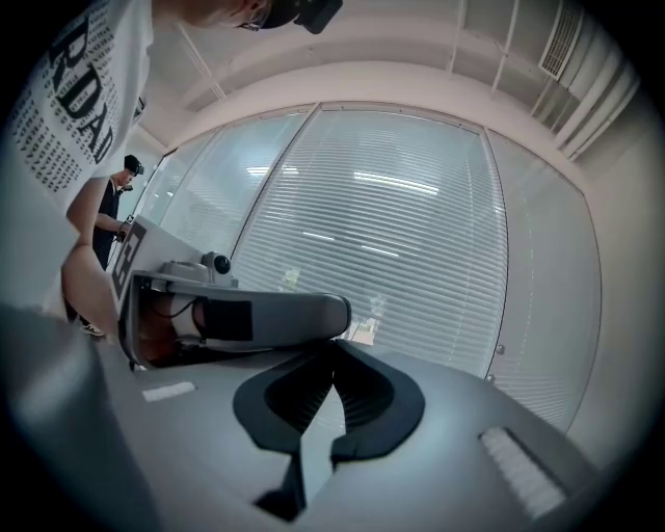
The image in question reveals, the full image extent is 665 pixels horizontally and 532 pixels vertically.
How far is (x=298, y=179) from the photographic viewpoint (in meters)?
0.614

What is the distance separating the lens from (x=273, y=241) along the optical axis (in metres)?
0.570

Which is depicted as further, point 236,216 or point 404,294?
point 236,216

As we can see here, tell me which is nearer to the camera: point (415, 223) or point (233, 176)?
point (415, 223)

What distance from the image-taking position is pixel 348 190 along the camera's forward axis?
555 millimetres

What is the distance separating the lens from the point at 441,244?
457mm

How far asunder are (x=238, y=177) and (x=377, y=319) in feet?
3.154

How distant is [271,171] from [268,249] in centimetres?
40.1

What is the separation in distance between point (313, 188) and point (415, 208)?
39.0 cm

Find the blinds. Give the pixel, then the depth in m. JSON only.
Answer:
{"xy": [395, 249], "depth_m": 0.479}

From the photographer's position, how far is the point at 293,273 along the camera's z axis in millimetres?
527

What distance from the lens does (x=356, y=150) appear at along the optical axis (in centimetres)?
59.3

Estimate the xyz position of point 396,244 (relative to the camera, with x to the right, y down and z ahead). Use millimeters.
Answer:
(200, -61, 482)

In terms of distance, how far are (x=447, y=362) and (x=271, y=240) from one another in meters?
0.736

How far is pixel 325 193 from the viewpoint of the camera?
57.0 centimetres

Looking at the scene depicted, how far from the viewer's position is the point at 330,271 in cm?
50.3

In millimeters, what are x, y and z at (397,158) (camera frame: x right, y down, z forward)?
(261, -432, 549)
